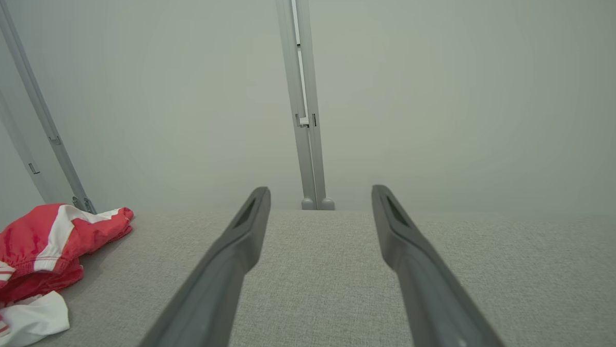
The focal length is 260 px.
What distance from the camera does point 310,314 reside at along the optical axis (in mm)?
261

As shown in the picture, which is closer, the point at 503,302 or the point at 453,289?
the point at 453,289

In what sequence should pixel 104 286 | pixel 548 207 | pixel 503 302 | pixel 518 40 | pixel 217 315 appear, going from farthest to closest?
1. pixel 548 207
2. pixel 518 40
3. pixel 104 286
4. pixel 503 302
5. pixel 217 315

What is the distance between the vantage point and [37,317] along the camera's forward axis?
274 mm

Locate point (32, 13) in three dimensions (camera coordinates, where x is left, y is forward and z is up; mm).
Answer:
(927, 803, 540)

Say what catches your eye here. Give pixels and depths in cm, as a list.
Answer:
- garment (38,247): 32.2 cm

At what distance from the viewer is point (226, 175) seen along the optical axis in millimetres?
852

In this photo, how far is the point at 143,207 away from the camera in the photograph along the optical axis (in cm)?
101.0

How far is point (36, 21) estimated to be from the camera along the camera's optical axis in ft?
2.669

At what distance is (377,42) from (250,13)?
1.080 ft

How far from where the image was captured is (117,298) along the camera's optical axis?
315 mm

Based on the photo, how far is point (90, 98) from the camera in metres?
0.881

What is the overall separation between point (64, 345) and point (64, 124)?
1043 millimetres

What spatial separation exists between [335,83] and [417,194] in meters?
0.379

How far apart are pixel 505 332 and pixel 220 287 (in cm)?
27.8

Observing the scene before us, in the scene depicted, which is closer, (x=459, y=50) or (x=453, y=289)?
(x=453, y=289)

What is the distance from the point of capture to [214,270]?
0.229 feet

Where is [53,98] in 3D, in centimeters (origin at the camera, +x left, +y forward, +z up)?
(95.1, 92.4, 28.1)
